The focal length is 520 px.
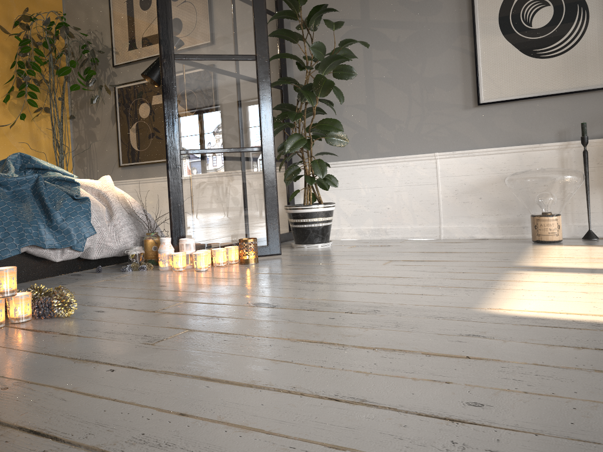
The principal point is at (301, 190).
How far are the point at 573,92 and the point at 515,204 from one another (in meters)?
0.77

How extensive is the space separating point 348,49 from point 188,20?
45.9 inches

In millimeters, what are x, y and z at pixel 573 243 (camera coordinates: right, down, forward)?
(1546, 301, 2964)

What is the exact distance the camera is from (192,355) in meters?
1.30

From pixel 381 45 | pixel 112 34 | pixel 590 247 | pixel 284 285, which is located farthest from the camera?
pixel 112 34

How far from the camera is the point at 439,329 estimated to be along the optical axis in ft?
4.63

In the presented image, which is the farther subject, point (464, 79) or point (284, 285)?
point (464, 79)

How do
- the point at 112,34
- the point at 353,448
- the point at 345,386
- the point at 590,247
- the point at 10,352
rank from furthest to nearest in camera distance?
the point at 112,34 > the point at 590,247 > the point at 10,352 > the point at 345,386 > the point at 353,448

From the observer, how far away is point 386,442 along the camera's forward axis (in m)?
0.81

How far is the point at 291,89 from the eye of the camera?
4191 mm

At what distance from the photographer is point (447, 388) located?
1.01 metres

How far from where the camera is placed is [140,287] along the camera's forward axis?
2.37 meters

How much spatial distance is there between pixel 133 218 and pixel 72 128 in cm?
279

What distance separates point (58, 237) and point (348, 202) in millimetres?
2050

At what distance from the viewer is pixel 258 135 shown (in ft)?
10.3

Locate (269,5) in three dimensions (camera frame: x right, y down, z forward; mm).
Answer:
(-245, -1439, 4054)

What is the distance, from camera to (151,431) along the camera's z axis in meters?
0.90

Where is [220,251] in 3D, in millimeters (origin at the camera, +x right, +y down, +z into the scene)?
(-447, 335, 2876)

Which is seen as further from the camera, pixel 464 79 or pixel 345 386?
pixel 464 79

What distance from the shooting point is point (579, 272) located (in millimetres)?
2106

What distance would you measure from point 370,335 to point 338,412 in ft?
1.54

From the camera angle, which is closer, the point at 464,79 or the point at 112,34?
the point at 464,79

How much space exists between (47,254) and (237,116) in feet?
4.21
